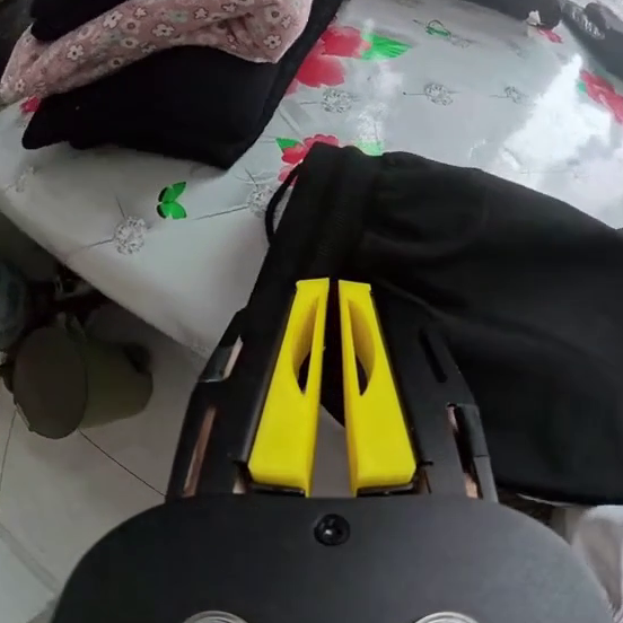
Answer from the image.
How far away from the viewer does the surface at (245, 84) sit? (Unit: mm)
About 187 mm.
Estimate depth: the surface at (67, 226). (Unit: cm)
About 22.9 cm.
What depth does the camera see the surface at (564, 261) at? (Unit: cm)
About 17.8 cm.
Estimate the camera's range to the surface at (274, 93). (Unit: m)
About 0.238 m.
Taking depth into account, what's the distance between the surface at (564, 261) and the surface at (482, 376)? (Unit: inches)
About 4.3 in.
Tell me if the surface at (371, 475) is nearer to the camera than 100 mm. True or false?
True.
